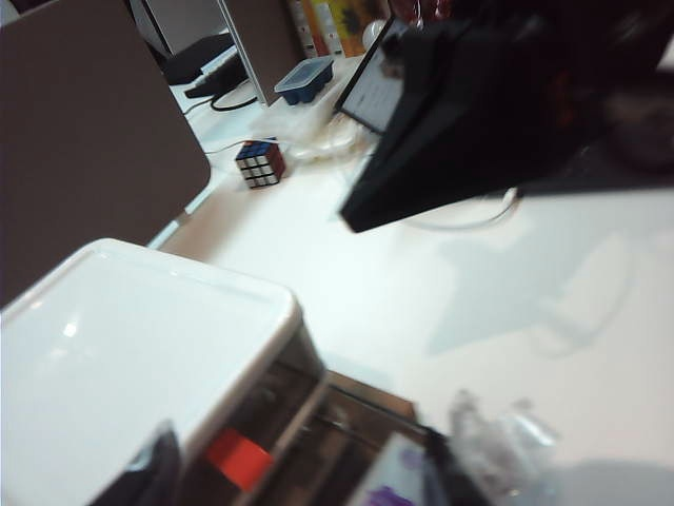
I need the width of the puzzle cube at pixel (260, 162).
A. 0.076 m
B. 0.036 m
A
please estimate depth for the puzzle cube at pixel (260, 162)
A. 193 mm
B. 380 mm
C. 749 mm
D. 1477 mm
C
